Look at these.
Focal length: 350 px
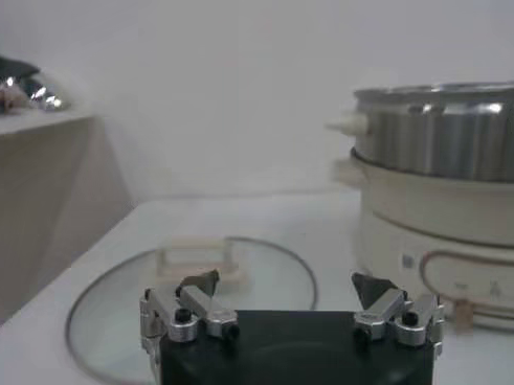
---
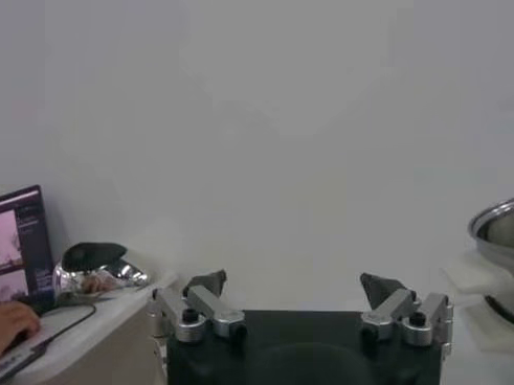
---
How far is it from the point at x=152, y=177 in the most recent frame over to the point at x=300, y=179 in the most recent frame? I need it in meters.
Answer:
0.298 m.
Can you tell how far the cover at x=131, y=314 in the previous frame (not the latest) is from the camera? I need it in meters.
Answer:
0.386 m.
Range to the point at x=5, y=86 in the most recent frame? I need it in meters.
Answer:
0.769 m.
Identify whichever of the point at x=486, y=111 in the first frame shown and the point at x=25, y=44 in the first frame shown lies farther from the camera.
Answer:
The point at x=25, y=44 in the first frame shown.
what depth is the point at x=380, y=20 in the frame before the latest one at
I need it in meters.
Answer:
0.636 m.
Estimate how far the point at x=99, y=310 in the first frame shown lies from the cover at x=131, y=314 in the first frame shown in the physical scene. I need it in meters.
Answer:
0.045 m.
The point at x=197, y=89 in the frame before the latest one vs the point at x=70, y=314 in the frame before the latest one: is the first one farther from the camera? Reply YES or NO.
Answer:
YES.
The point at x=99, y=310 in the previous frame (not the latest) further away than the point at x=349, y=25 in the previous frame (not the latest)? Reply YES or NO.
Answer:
NO.
